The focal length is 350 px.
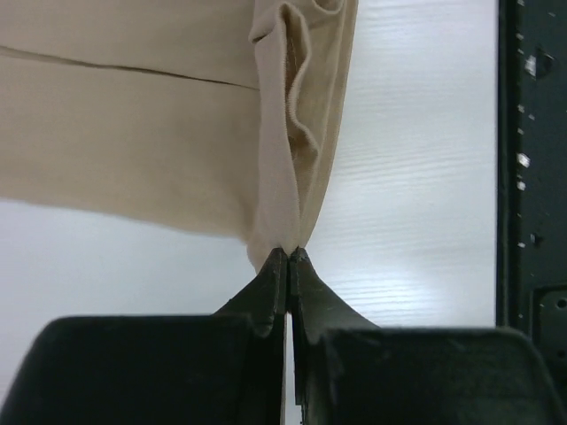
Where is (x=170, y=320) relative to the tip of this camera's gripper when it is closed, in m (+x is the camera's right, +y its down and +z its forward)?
(-0.013, -0.008, -0.115)

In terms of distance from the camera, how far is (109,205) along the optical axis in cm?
26.9

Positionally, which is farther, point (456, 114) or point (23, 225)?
point (23, 225)

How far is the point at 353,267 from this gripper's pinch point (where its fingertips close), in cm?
12.8

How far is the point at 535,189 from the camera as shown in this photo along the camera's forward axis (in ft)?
0.813

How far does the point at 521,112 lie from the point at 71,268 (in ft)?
1.189

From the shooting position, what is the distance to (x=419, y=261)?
0.261 metres

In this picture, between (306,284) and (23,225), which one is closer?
(306,284)

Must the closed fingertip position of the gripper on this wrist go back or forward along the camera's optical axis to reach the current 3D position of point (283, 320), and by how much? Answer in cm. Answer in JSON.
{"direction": "back", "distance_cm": 7.4}

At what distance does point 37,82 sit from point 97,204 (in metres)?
0.100

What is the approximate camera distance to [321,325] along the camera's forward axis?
0.071 metres

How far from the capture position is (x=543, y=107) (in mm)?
239

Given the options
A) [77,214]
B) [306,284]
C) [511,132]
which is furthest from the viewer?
[77,214]

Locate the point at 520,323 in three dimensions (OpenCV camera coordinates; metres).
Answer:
(0.179, 0.085, 0.264)

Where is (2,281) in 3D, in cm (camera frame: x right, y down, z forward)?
(-23.8, 5.7, 28.5)

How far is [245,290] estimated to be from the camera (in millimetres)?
97

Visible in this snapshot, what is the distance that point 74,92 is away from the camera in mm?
257

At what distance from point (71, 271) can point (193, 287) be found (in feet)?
0.336

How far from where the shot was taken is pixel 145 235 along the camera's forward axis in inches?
10.67

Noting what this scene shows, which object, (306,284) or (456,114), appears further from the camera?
(456,114)

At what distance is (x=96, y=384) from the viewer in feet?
0.100

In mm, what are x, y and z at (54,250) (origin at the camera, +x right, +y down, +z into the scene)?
(-190, 30, 278)

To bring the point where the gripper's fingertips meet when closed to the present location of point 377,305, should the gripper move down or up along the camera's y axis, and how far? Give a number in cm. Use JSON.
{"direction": "down", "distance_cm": 5.3}

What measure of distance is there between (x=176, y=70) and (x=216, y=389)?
25.9 cm

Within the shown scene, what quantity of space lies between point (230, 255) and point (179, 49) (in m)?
0.156

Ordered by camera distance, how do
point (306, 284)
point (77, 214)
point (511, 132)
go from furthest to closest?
1. point (77, 214)
2. point (511, 132)
3. point (306, 284)

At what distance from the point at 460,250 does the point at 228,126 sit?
19.6 centimetres
